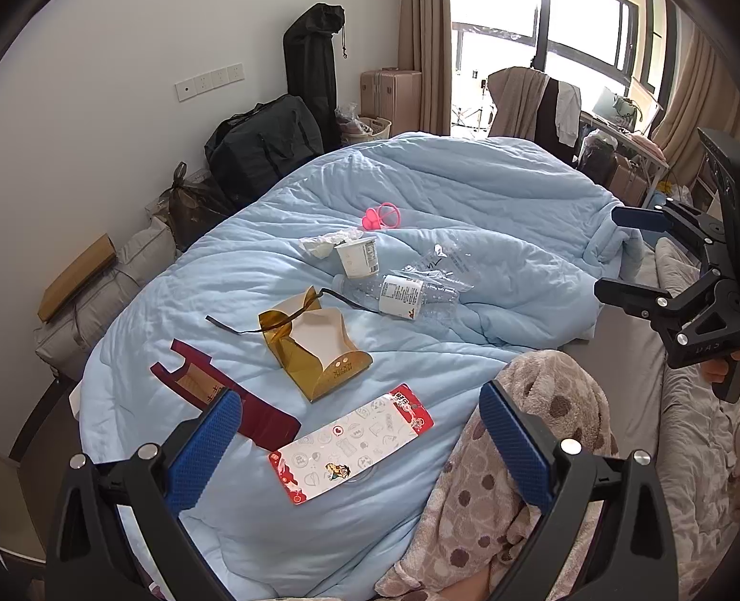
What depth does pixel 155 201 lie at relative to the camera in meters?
0.929

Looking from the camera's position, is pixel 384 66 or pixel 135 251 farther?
pixel 384 66

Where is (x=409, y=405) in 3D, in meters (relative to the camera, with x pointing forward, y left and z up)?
(0.355, -0.051, -0.134)

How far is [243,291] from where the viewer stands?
0.426 meters

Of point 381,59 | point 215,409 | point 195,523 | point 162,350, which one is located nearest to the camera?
point 215,409

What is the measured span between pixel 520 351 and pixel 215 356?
458 mm

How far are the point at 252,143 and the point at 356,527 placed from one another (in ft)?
4.053

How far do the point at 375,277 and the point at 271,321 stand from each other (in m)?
0.178

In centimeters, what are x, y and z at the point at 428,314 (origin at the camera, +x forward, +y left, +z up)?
(48.1, -9.7, -2.2)

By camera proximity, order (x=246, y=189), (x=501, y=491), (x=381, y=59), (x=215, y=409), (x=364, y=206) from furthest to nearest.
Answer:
(x=381, y=59) > (x=246, y=189) > (x=364, y=206) > (x=501, y=491) > (x=215, y=409)

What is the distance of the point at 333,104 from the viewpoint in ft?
4.330

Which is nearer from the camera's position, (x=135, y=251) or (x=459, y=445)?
(x=459, y=445)

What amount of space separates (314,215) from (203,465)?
23.87 inches

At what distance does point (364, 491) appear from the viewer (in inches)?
11.05

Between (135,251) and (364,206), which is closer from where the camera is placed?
(364,206)

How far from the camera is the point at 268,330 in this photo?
375 millimetres

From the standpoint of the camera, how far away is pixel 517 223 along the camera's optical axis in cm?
58.7

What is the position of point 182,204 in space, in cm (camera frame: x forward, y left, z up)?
(96.0, 75.4, 39.6)

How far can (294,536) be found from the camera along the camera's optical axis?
0.247m

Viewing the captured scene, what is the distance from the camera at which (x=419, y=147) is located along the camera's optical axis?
670mm

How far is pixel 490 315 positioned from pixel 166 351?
1.687 ft

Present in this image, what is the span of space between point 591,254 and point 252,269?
0.667m

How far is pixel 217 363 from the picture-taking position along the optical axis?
0.344 metres
